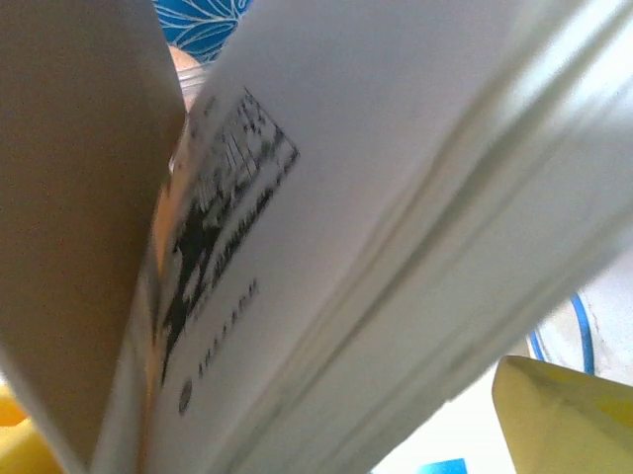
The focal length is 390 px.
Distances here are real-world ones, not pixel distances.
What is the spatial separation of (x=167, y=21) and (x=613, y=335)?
71.7 cm

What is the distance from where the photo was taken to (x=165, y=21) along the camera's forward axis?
59.7 centimetres

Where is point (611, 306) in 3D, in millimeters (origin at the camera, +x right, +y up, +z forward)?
(296, -69, 383)

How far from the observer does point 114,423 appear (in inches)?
3.14

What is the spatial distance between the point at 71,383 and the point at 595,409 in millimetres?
97

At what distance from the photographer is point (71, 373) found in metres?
0.072

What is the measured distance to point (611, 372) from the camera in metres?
0.404

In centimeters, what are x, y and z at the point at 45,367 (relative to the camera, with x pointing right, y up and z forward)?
(-4.6, -2.2, 6.6)

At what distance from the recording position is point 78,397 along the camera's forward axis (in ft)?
0.230

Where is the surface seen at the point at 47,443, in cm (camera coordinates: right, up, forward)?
(-4.2, -3.3, 6.1)

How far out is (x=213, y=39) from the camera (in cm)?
65.9

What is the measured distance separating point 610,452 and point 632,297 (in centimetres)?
38.4

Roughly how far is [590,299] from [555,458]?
430 millimetres

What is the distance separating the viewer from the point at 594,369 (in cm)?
43.5

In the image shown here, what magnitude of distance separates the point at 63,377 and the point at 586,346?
52.4 cm

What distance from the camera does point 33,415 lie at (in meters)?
0.063

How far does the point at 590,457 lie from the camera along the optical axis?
0.062m
